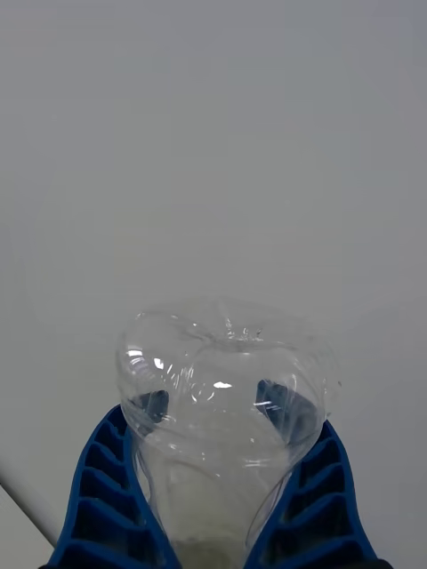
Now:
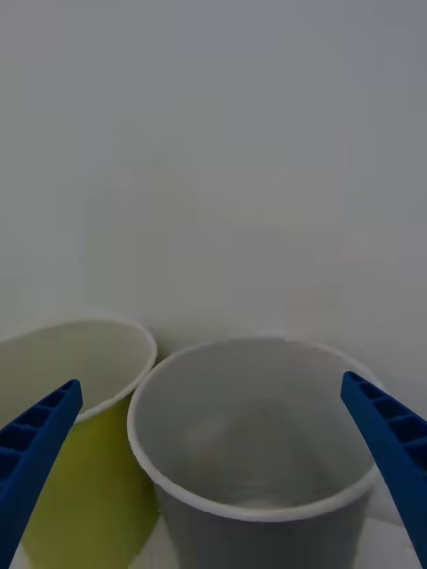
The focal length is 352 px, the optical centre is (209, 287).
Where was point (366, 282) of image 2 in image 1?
out of view
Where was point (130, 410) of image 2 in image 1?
out of view
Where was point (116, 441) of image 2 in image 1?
out of view
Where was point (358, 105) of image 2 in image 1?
out of view
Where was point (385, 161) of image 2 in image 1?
out of view
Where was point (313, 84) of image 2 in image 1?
out of view
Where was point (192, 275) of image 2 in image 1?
out of view
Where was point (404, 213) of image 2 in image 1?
out of view
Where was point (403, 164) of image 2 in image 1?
out of view
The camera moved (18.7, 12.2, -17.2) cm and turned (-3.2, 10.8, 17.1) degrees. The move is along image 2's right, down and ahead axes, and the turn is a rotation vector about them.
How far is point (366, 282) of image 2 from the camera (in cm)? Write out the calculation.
Match in image 1: out of view, so can't triangulate
Depth ≈ 32.9 cm
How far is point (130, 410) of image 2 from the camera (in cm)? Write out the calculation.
Match in image 1: out of view, so can't triangulate
Depth ≈ 28.4 cm
